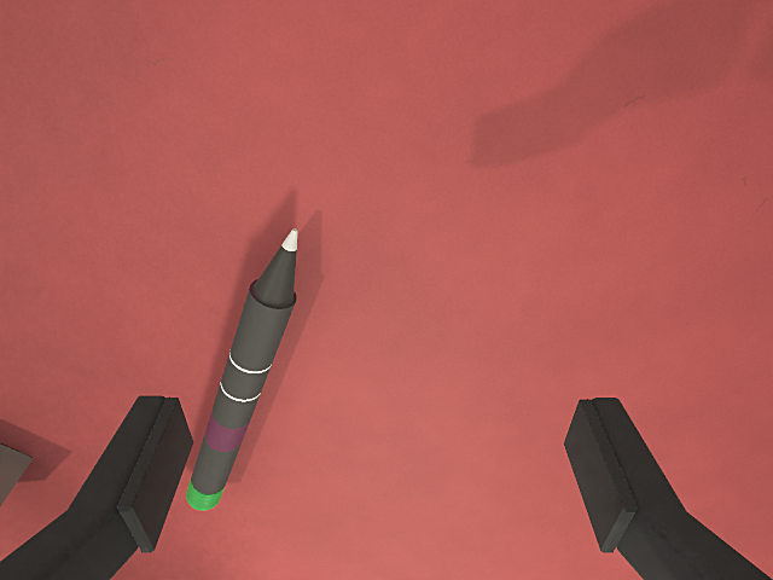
| the marker sideways correction (centimeters) | left 4.7 |
| nearer to end effector pixel column 278, row 381 vs pixel column 18, row 338 | pixel column 278, row 381 |
